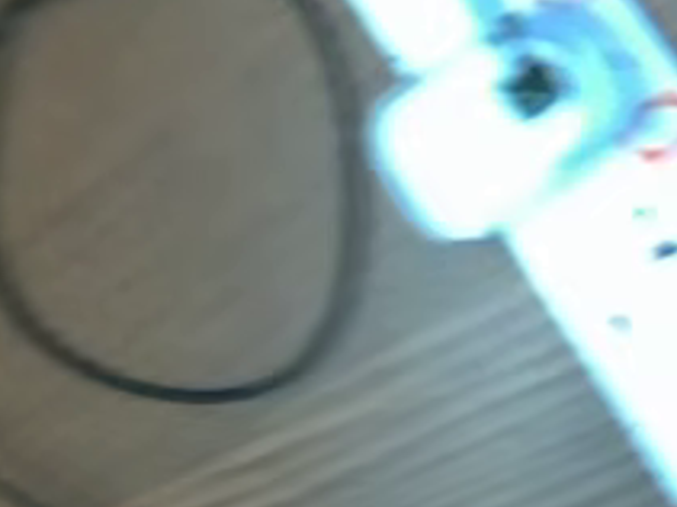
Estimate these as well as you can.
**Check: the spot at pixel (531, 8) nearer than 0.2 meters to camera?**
no

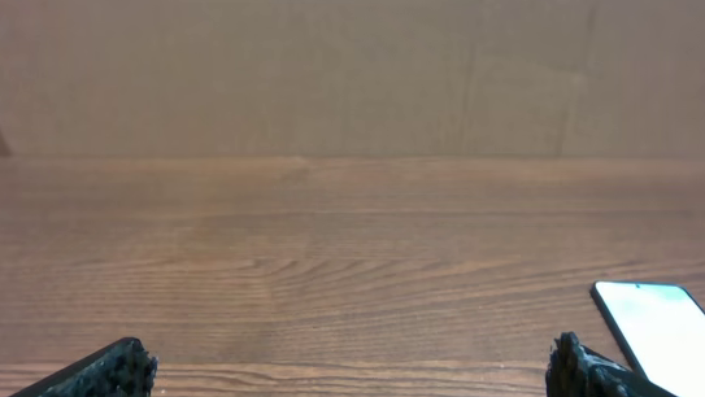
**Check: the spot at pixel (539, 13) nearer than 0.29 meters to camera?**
no

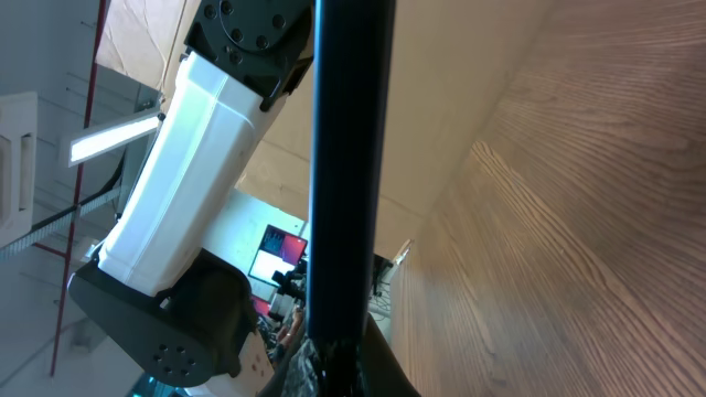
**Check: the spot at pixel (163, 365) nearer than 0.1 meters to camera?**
no

